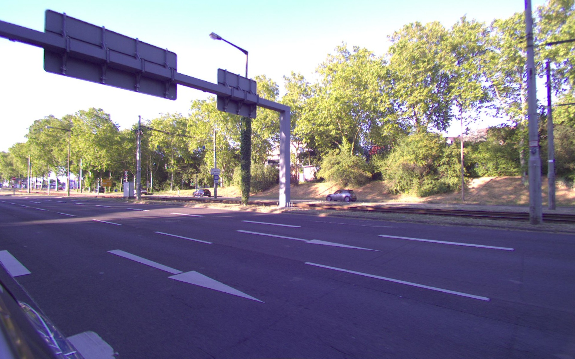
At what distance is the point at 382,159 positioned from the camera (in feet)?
141

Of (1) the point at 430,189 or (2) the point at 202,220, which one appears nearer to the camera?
(2) the point at 202,220

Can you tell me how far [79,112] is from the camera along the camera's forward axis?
228ft

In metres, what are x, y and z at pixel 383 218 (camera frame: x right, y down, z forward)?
(3.88, 1.51, 11.54)

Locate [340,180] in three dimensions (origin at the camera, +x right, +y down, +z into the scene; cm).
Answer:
(808, 34, 4241)

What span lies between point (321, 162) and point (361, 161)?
11227 mm

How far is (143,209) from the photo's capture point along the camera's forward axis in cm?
1716

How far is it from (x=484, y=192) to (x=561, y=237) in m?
28.2

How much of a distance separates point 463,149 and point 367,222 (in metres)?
34.9

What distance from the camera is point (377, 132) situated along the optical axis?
48.9 meters

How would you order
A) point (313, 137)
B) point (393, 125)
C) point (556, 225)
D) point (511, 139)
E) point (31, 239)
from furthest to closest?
point (313, 137), point (393, 125), point (511, 139), point (556, 225), point (31, 239)

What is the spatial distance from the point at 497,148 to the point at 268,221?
35.6m

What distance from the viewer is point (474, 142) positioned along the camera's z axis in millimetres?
38368

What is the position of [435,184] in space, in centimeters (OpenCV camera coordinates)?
(1773, 70, 3477)

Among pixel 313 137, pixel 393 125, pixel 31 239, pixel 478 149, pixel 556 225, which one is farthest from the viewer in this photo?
pixel 313 137

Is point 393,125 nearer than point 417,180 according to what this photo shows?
No

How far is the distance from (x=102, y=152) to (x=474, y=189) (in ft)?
231

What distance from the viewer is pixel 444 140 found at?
3509 centimetres

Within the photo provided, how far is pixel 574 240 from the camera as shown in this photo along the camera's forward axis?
665 centimetres

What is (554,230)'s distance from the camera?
819 cm

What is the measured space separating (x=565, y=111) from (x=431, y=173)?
14.3m

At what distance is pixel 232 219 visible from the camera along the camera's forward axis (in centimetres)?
1165
